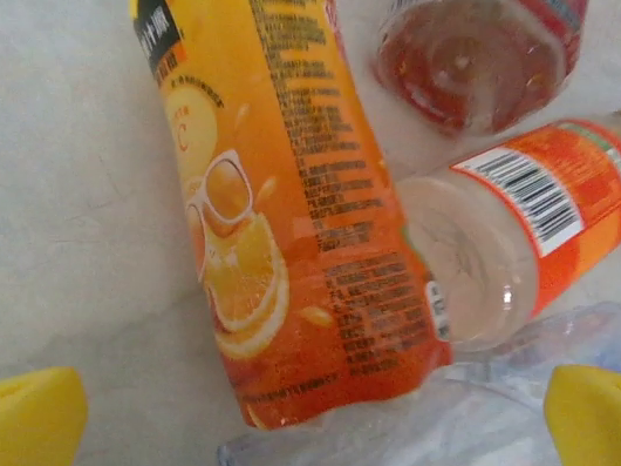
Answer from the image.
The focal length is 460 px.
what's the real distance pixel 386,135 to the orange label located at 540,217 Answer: 8.2 cm
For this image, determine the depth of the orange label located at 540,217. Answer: 13.0 cm
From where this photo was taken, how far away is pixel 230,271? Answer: 10.8 cm
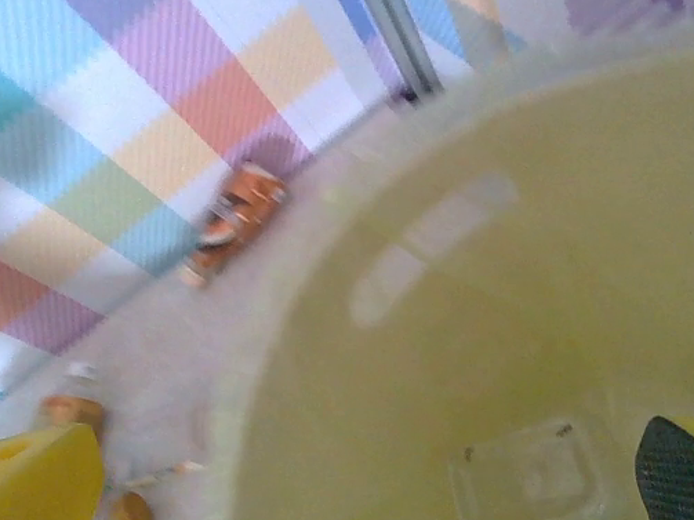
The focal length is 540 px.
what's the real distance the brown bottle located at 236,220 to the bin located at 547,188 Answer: 47.1 cm
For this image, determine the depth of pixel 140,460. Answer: 58.0 cm
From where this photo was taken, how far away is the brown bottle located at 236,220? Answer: 63.0 cm
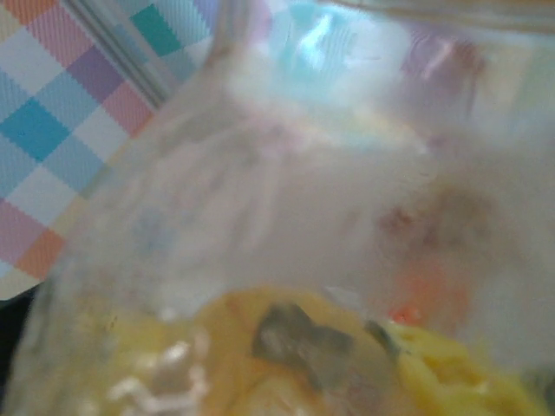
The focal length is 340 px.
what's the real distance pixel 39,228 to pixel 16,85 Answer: 26.2 cm
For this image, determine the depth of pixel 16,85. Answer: 60.3 cm
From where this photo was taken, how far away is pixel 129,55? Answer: 73.7 cm
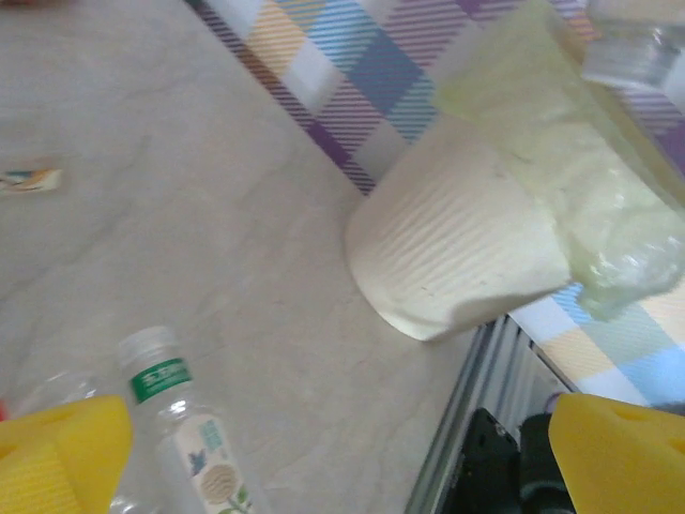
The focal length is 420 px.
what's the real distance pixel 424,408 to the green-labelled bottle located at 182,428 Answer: 29.4 cm
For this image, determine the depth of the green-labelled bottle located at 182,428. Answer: 26.9 cm
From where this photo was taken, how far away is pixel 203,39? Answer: 61.3 cm
